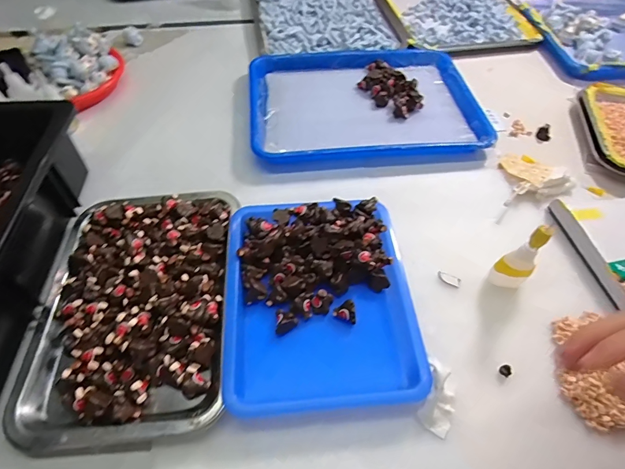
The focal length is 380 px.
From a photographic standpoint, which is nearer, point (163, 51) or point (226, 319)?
point (226, 319)

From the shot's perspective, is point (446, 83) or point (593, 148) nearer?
point (593, 148)

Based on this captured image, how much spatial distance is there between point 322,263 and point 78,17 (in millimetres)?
717

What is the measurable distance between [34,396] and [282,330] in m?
0.216

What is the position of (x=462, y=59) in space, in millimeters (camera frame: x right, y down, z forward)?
(264, -307, 661)

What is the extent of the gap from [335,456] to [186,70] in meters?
0.584

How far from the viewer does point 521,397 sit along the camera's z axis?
1.074ft

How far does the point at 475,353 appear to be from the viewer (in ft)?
1.149

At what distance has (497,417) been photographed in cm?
31.4

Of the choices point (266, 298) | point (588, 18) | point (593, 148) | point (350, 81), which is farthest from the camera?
point (588, 18)

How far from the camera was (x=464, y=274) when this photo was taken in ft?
1.316

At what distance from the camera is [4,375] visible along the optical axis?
0.336 meters

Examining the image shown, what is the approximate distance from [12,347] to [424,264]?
1.338ft

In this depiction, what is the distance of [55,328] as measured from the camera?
359mm

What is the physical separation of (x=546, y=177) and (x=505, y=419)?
1.029 feet

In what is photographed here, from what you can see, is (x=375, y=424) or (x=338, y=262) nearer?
(x=375, y=424)

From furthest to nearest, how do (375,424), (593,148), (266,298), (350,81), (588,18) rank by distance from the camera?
(588,18)
(350,81)
(593,148)
(266,298)
(375,424)

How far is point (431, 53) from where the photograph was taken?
0.640 m

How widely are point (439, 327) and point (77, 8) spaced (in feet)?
2.810

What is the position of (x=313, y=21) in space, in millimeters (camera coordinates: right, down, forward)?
(3, -408, 722)

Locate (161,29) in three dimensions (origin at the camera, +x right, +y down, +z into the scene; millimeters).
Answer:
(-284, -385, 709)

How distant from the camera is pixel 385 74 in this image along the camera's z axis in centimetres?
59.4

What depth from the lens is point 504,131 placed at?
557 mm
